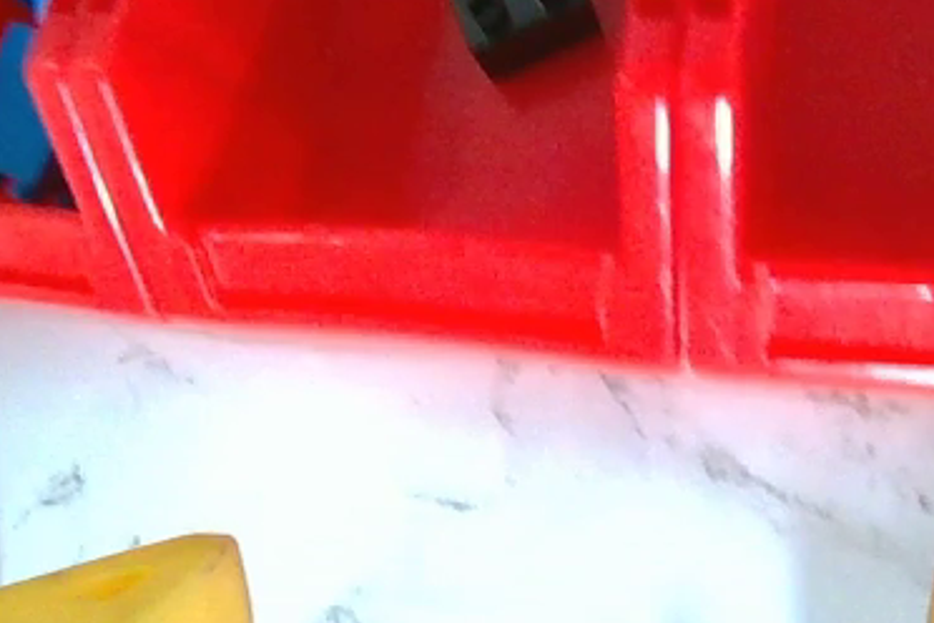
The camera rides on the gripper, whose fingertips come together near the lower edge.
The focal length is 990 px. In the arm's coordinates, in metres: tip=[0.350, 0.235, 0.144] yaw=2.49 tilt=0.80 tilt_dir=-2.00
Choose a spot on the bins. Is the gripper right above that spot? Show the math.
Bins: at (410, 280)
Where the gripper would land: (728, 579)
Offset right in the picture ≈ -0.060 m
Offset up in the picture ≈ 0.059 m
Picture right, in the arm's axes = (cos(yaw), sin(yaw)) = (cos(2.49), sin(2.49)) = (-0.795, 0.606)
Picture up, in the arm's axes = (-sin(yaw), cos(yaw)) = (-0.606, -0.795)
Move = offset right × picture right + offset up × picture up = -0.060 × (-0.795, 0.606) + 0.059 × (-0.606, -0.795) = (0.012, -0.083) m
Target = tip + move = (0.350, 0.235) + (0.012, -0.083) = (0.362, 0.152) m
Length of the move = √(0.012² + (-0.083)²) = 0.084 m
Lined up (within 0.02 m)? 0.084 ≥ 0.02, so no
